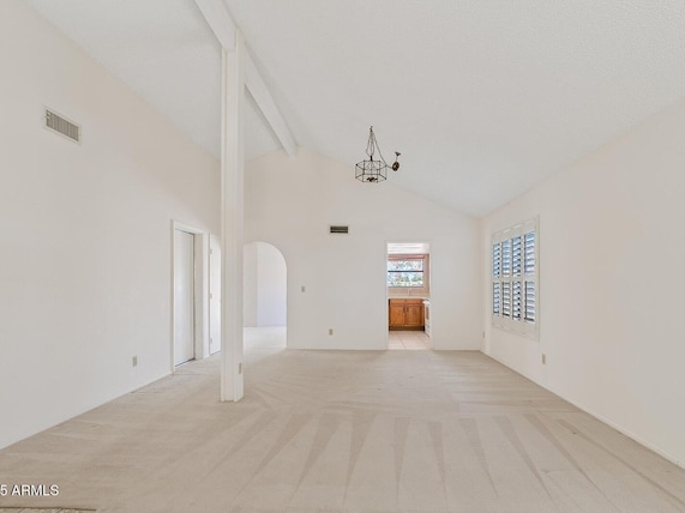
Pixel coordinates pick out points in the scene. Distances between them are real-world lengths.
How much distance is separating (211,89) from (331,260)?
3.37m

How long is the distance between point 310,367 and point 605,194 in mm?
4084

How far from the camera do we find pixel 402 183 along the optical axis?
663 cm

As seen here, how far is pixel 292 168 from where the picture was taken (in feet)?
23.2

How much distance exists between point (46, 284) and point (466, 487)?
11.4 feet

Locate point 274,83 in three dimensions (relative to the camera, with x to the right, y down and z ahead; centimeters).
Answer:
(-84, -215, 471)

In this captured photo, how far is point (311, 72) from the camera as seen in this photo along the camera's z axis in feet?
13.3

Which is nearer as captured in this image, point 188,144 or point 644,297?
point 644,297

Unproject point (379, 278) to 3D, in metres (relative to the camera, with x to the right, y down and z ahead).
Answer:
(0.68, 0.40, 6.77)

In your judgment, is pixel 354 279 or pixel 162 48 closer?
pixel 162 48

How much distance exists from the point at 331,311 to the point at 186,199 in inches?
120

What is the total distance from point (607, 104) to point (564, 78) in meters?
0.41

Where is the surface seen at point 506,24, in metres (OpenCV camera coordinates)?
(1.01, -1.42, 2.27)

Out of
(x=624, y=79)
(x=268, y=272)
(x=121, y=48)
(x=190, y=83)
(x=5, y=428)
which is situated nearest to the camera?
(x=624, y=79)

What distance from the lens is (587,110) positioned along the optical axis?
8.99 feet

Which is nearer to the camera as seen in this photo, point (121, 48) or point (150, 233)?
point (121, 48)

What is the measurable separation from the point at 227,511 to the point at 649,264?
3109 millimetres

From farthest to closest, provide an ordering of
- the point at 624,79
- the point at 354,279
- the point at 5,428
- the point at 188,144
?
the point at 354,279 > the point at 188,144 > the point at 5,428 > the point at 624,79

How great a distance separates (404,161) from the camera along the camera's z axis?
5.39m

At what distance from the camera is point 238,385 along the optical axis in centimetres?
387

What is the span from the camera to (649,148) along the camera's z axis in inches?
102

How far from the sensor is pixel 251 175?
7.15 meters

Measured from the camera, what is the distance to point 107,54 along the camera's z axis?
3739mm
